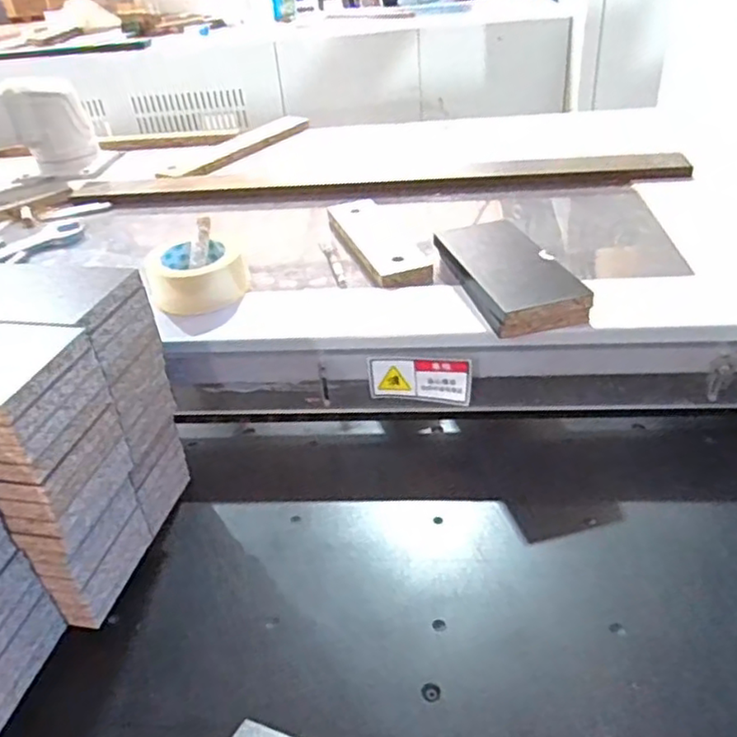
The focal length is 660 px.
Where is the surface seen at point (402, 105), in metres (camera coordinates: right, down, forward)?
(0.140, -1.078, 2.691)

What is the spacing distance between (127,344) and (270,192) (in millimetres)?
563

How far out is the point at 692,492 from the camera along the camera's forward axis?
0.59m

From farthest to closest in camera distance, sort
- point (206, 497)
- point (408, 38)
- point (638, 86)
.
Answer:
1. point (408, 38)
2. point (638, 86)
3. point (206, 497)

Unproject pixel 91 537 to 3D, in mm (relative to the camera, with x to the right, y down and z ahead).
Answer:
(-204, 124, 483)

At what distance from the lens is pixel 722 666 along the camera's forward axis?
0.46 metres

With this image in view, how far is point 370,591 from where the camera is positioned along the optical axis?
532 millimetres

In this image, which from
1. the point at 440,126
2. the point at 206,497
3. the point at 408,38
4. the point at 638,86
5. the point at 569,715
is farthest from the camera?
the point at 408,38

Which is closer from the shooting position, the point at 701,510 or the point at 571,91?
the point at 701,510

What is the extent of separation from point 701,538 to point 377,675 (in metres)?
0.29

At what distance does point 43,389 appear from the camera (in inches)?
16.72

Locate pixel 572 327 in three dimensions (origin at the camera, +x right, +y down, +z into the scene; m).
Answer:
(0.189, -0.038, 0.609)

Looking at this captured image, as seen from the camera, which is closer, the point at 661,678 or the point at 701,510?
the point at 661,678

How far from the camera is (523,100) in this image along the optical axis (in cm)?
255.1

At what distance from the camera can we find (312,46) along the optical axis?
265.2 cm

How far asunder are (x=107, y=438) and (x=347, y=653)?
238 millimetres

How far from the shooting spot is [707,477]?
23.43 inches

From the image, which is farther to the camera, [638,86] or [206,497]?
[638,86]

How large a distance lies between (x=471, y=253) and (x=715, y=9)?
890 mm

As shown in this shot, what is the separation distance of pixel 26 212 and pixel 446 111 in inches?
79.16

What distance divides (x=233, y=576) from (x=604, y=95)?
2331 mm

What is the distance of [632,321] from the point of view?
700 mm

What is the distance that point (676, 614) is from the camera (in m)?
0.49
